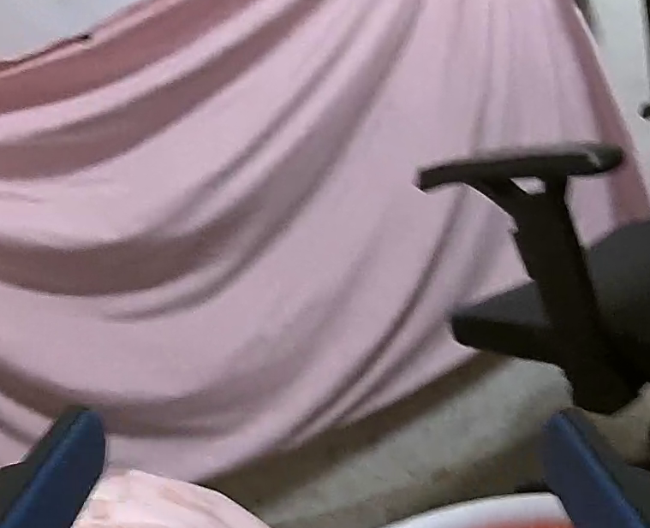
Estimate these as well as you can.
<question>Is the surface at x=498, y=93 less than 40 centimetres from the camera?</question>
<answer>no</answer>
<question>Depth reading at the surface at x=532, y=386? A rough figure will do. Say it as you would aloud.</question>
<answer>one hundred seventeen centimetres</answer>
<question>Camera distance of the surface at x=223, y=84? A rough figure will do. Say it as you would aloud.</question>
<answer>one hundred centimetres</answer>
<question>What is the depth value of the surface at x=84, y=1? A rough figure will do. Say it as you would aloud.</question>
<answer>ninety-seven centimetres</answer>
<question>Does the surface at x=261, y=233 sit beyond the 200 centimetres mark from the camera?</question>
<answer>no</answer>
<question>how far apart the surface at x=84, y=1 and the surface at x=337, y=135
A rough figure will do. Say it as you would aloud.</question>
<answer>sixty-five centimetres</answer>
<question>Looking at this photo, what's the depth of the surface at x=193, y=332? A rough figure will do. Say it as you would aloud.</question>
<answer>one hundred centimetres</answer>
